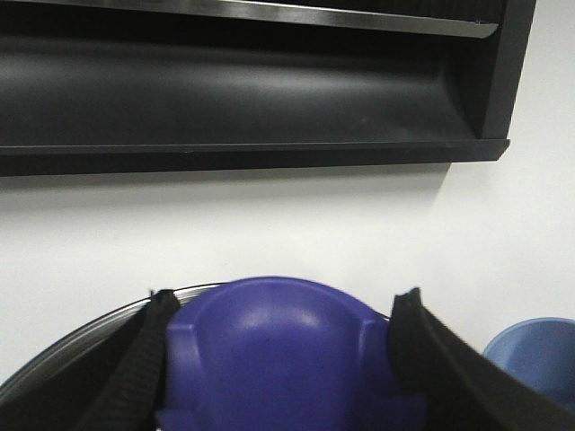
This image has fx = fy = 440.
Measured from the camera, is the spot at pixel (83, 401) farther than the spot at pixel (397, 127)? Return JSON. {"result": false}
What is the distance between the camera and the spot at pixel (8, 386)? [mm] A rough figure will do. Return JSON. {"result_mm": 132}
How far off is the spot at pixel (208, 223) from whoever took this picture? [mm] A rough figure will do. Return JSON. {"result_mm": 438}
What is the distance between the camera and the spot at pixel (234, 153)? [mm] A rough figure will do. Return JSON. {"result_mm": 358}
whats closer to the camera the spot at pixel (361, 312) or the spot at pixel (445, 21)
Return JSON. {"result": "spot at pixel (361, 312)"}
